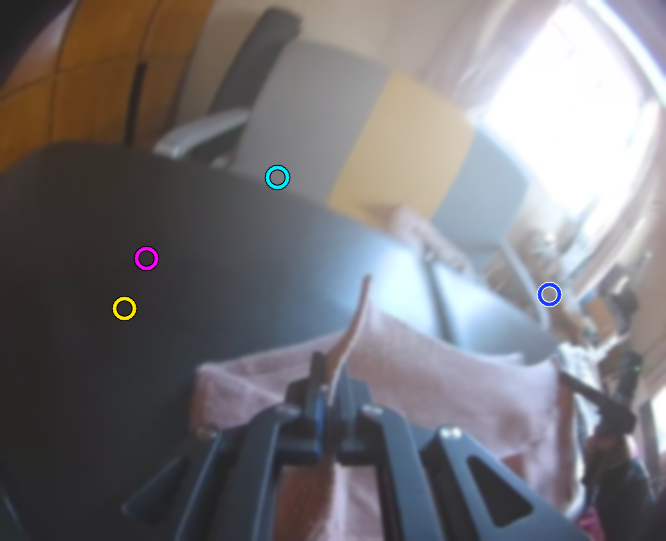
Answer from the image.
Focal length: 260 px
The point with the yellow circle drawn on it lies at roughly 157 mm from the camera.
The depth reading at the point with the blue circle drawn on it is 1033 mm.
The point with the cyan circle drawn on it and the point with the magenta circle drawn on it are 694 mm apart.
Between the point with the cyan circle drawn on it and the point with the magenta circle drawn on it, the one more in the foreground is the point with the magenta circle drawn on it.
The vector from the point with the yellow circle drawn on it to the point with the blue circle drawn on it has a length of 1645 mm.
